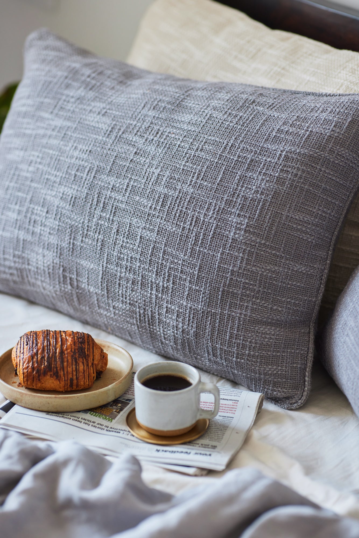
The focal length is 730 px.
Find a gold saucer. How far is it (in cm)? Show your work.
Location: (161, 438)
Edge pixels: (129, 427), (202, 434)
Span in pixels = sqrt((202 - 129)^2 + (434 - 427)^2) = 73 px
Real span: about 9.4 cm
Distance from the camera = focal length * real span / span in pixels = 730 * 9.4 / 73 = 94.0 cm
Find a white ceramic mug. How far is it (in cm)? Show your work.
Location: (171, 402)
Edge pixels: (134, 399), (218, 400)
Span in pixels = sqrt((218 - 134)^2 + (400 - 399)^2) = 84 px
Real span: about 10.4 cm
Distance from the camera = focal length * real span / span in pixels = 730 * 10.4 / 84 = 90.4 cm
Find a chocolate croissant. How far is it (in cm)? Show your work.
Location: (57, 360)
Edge pixels: (11, 357), (107, 362)
Span in pixels = sqrt((107 - 11)^2 + (362 - 357)^2) = 96 px
Real span: about 12.8 cm
Distance from the camera = focal length * real span / span in pixels = 730 * 12.8 / 96 = 97.3 cm
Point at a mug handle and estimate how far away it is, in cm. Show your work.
Location: (216, 400)
Edge pixels: (208, 418), (210, 383)
Span in pixels = sqrt((210 - 208)^2 + (418 - 383)^2) = 35 px
Real span: about 4.4 cm
Distance from the camera = focal length * real span / span in pixels = 730 * 4.4 / 35 = 91.8 cm
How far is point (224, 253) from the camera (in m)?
1.006
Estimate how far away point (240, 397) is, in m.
1.022
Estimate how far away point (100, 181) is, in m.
1.124
